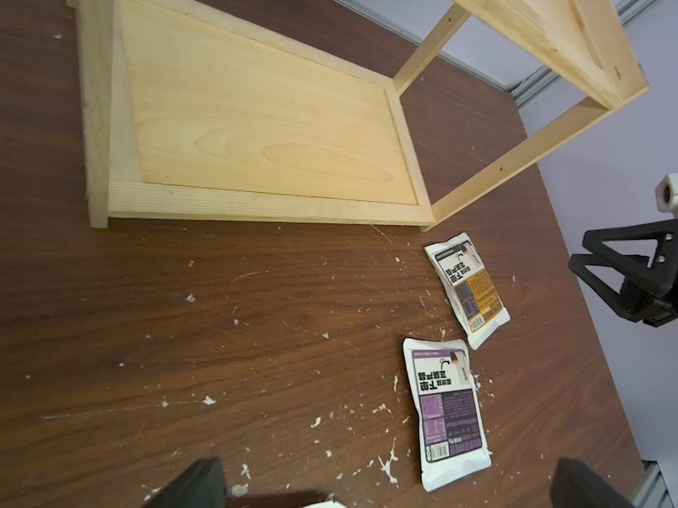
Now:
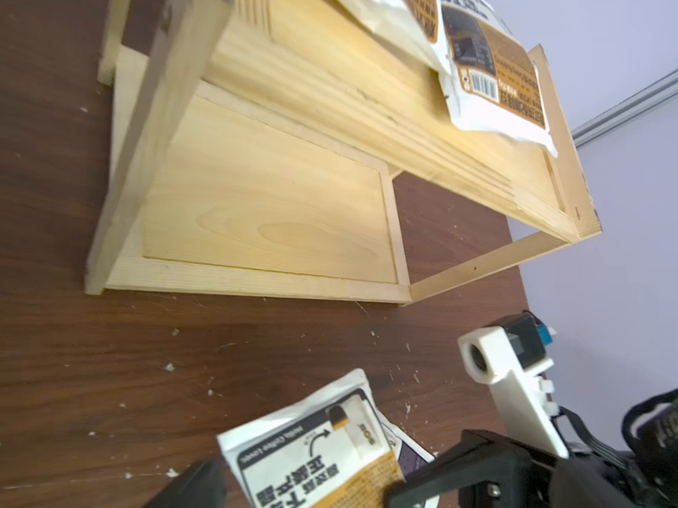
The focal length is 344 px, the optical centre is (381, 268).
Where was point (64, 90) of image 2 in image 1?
[30, 17]
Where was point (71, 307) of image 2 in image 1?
[79, 241]
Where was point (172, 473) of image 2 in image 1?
[208, 402]
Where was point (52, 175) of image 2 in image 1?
[34, 107]
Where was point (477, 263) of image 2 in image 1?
[503, 162]
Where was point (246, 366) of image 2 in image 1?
[270, 294]
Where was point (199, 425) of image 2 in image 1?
[230, 354]
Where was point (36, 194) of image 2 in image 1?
[20, 127]
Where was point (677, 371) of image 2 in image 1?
out of view
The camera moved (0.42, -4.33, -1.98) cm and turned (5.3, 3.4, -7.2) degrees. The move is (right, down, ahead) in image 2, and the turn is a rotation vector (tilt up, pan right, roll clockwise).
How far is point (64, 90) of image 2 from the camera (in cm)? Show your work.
Same point in image 1: (30, 17)
Lens distortion: small, but non-square pixels can throw off triangulation
Estimated depth ≈ 24.9 cm
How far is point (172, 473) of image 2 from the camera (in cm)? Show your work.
Same point in image 1: (208, 402)
Lens distortion: small, but non-square pixels can throw off triangulation
Estimated depth ≈ 23.0 cm
